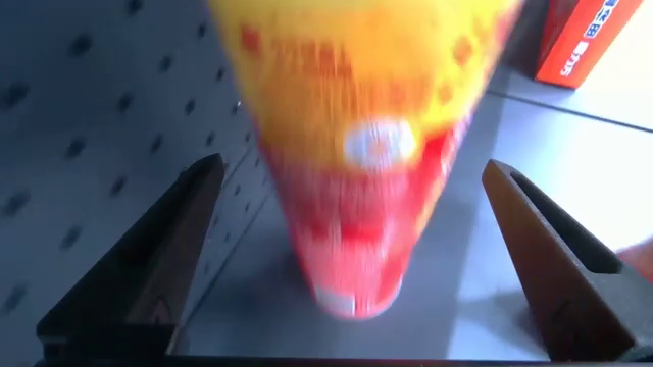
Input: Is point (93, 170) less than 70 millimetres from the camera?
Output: Nope.
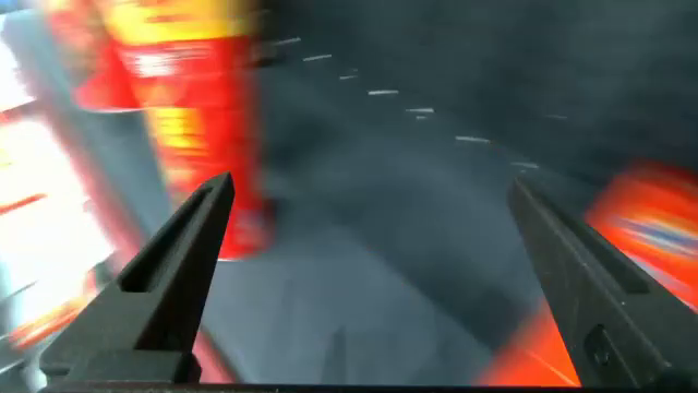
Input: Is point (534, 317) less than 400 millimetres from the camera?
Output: Yep.
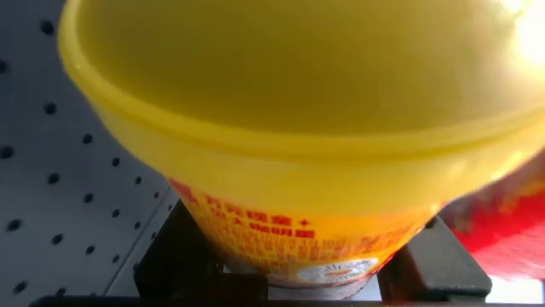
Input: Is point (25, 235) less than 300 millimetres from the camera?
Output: Yep.
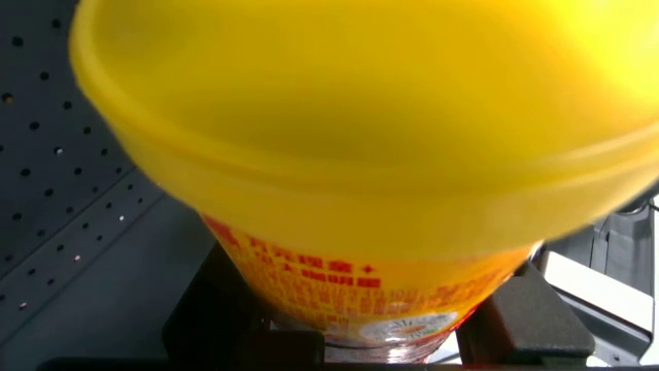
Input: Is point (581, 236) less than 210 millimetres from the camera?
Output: Nope.
